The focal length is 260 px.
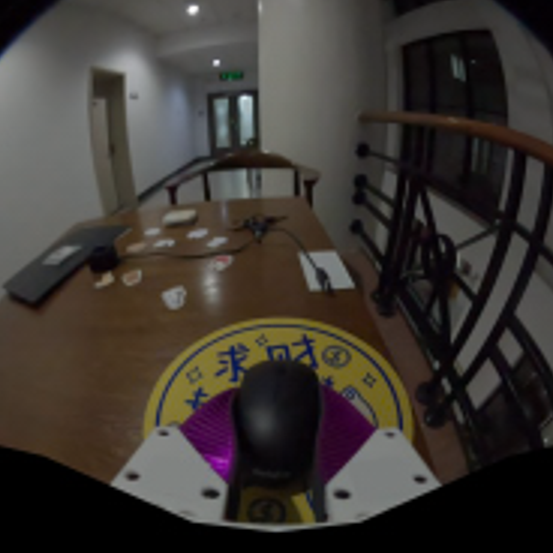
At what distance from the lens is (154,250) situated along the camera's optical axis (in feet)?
1.429

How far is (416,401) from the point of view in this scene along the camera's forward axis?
0.756 m

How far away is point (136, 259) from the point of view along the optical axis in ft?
1.349

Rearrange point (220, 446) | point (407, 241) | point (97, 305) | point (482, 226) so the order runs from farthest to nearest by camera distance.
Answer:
point (482, 226)
point (407, 241)
point (97, 305)
point (220, 446)

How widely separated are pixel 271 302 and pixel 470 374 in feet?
2.078

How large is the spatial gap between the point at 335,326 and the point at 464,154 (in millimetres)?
4861

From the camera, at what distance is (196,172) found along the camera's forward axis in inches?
45.76

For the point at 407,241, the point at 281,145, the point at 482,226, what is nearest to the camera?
the point at 407,241

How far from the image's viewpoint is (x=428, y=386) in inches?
29.16

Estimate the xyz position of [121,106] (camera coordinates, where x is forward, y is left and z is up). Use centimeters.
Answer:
(252.1, 210.7, 238.4)

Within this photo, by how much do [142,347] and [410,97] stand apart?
6455mm

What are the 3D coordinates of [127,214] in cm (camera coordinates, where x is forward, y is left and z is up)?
(64.4, 41.8, 18.0)

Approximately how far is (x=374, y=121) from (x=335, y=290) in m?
1.185

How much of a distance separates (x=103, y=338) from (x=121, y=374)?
2.72 inches

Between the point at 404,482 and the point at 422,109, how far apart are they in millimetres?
6152

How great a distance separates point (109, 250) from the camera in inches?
15.26

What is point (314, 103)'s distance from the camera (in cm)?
121.2

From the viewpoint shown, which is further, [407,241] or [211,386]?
[407,241]

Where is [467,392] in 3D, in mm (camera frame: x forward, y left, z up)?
(555, -560, -326)

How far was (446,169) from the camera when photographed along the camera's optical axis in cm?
390.9

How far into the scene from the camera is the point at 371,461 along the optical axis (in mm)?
76

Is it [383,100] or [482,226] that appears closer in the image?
[383,100]
